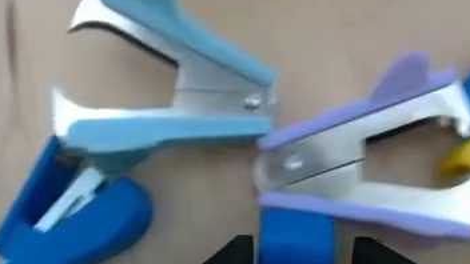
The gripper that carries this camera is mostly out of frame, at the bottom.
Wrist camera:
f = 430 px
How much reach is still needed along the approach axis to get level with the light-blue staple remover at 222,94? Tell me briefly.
Still 0.017 meters.
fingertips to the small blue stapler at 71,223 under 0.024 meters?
No.
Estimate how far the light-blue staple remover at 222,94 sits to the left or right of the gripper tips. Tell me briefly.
Around 0.022 meters left.
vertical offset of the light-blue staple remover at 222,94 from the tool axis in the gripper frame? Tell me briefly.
The light-blue staple remover at 222,94 is 0.038 meters up.
